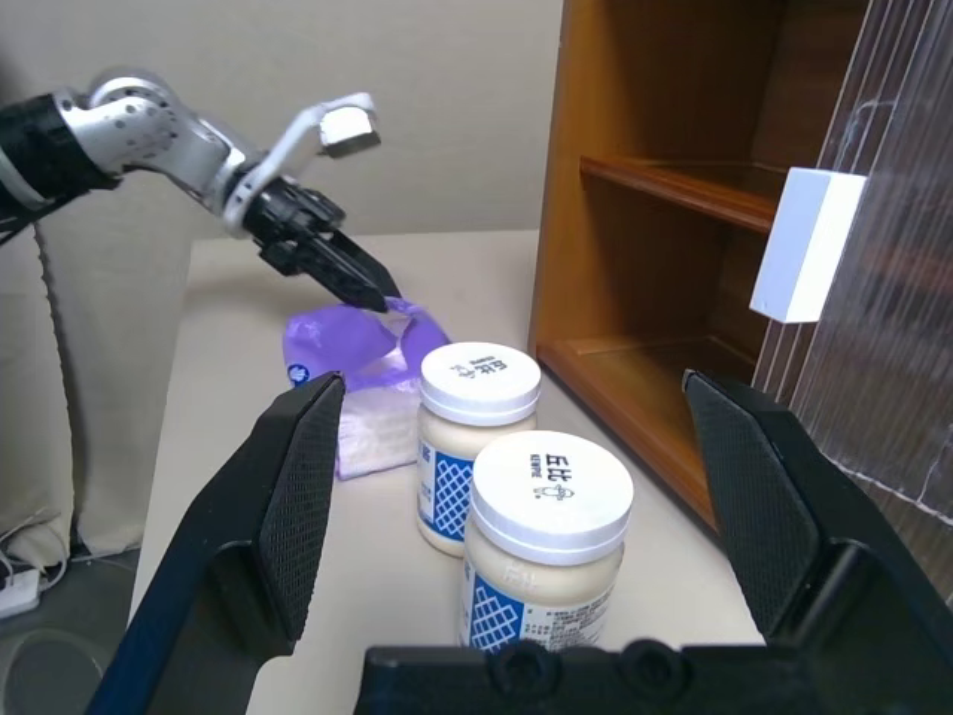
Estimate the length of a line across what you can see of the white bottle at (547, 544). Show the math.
Real span ≈ 4.7 cm
Edges: (467, 534), (622, 555)
Apparent span = √((622 − 467)² + (555 − 534)²) = 156 px
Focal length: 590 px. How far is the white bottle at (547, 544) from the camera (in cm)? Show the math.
Distance = focal length × real span / apparent span = 590 × 4.7 / 156 = 17.8 cm
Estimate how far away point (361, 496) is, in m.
0.292
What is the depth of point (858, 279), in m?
0.186
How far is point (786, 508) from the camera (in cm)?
7.4
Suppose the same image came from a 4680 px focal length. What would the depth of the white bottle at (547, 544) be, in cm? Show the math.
Distance = focal length × real span / apparent span = 4680 × 4.7 / 156 = 141.0 cm
